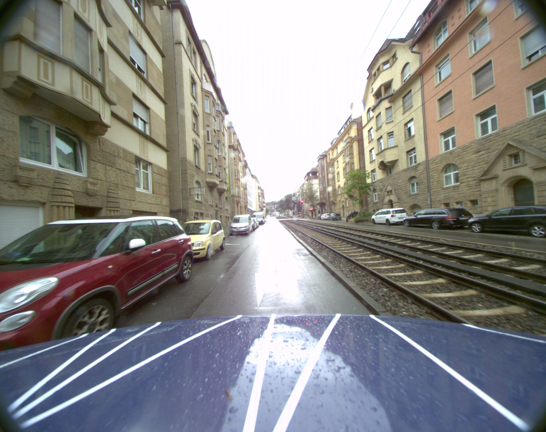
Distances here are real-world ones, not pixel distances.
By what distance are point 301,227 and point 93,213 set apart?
20.4m

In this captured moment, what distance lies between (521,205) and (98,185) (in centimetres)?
2428

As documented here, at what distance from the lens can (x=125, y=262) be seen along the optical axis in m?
2.89

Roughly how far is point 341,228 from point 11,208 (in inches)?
795

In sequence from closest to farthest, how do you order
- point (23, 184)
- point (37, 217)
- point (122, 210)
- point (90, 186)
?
point (23, 184) → point (37, 217) → point (90, 186) → point (122, 210)

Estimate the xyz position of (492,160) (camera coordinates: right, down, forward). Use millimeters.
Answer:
(15866, -4172, 13954)

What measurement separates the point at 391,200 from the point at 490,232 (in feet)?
55.4

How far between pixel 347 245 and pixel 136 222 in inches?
431

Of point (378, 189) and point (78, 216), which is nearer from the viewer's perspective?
point (78, 216)

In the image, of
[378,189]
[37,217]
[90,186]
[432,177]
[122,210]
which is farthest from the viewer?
[378,189]

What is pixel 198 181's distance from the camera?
1781 cm

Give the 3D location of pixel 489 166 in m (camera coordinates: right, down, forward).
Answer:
(15.57, -3.73, 13.88)

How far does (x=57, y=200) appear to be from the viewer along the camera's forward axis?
5.98 m

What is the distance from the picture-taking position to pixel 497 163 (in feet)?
44.4

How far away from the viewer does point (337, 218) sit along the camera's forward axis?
37182mm

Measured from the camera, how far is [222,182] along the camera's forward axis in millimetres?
24201

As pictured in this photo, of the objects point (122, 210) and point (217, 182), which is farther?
point (217, 182)

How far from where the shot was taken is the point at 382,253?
25.5ft

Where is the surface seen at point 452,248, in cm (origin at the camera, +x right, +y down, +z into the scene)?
(727, 123, 781)

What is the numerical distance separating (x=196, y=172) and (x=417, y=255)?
17003mm

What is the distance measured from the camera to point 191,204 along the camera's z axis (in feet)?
52.8

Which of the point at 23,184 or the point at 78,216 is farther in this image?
the point at 78,216

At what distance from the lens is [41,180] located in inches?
224
